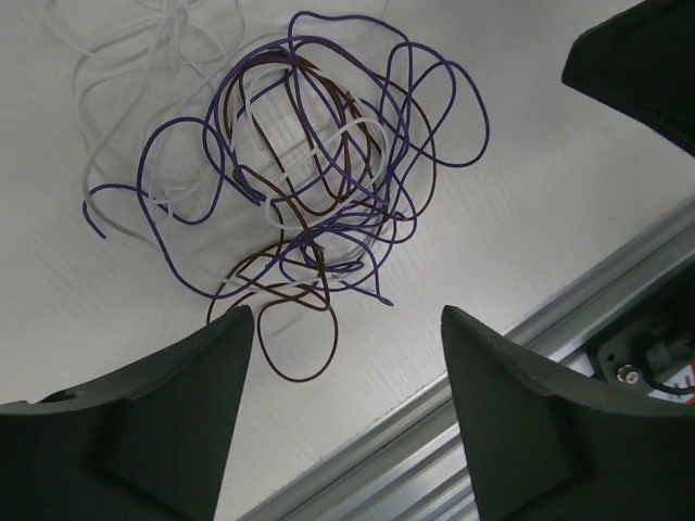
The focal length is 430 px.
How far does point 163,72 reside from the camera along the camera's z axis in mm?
195

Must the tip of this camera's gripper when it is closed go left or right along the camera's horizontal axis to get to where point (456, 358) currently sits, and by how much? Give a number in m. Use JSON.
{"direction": "right", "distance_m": 0.038}

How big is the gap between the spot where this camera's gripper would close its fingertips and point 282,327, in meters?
0.102

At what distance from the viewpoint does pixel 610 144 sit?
0.256m

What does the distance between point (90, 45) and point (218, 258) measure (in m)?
0.111

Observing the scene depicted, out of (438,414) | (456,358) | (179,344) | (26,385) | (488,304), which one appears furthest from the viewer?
(438,414)

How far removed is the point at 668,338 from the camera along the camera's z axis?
0.987 ft

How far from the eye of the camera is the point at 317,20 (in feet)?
0.661

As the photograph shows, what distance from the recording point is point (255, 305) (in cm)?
23.8

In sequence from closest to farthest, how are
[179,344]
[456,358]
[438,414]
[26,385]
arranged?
1. [179,344]
2. [456,358]
3. [26,385]
4. [438,414]

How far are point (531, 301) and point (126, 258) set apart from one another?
24.5 centimetres

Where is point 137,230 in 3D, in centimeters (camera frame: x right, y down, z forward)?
(-10.0, -2.0, 21.4)

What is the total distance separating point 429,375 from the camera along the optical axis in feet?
0.910

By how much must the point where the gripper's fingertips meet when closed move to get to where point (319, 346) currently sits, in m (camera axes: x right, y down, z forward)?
(-0.009, 0.028, 0.105)

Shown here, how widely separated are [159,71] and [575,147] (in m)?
0.233

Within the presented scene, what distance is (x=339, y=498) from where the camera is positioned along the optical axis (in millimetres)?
294

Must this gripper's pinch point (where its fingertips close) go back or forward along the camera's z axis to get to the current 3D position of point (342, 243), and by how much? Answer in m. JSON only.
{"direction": "forward", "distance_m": 0.088}

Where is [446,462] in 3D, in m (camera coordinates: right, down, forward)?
(0.080, 0.138, 0.303)

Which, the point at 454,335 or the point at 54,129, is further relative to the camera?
the point at 54,129

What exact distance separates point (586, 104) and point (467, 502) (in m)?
0.287

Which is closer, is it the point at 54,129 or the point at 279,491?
the point at 54,129

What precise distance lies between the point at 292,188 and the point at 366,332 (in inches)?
3.83

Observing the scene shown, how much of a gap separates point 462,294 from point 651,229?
14.5cm

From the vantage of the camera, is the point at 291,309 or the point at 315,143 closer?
the point at 315,143

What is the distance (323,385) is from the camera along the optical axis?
26.3 centimetres

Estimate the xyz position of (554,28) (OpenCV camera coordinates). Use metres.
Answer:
(0.120, -0.133, 0.226)

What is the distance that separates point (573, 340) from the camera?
29.4 cm
